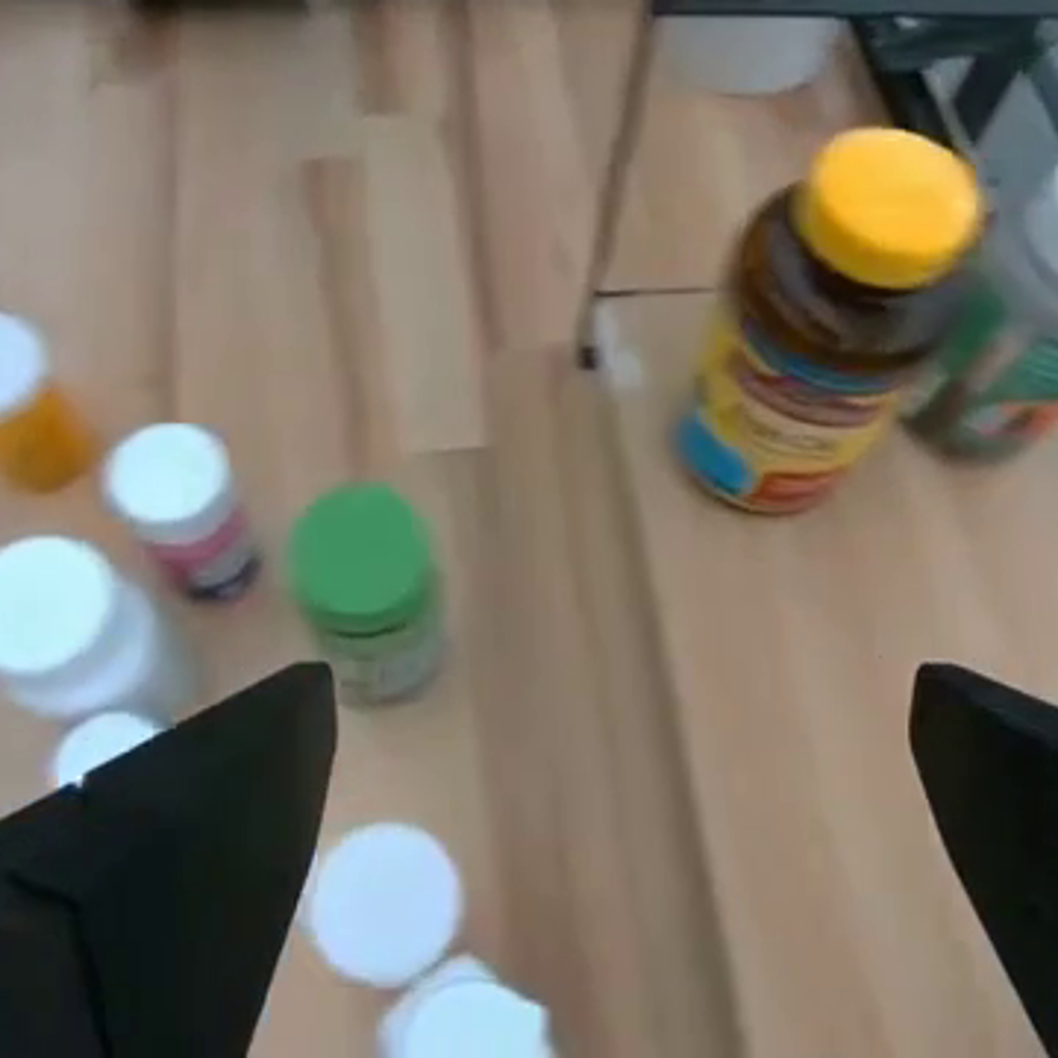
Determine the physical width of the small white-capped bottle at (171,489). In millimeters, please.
35
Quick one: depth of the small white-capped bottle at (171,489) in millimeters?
315
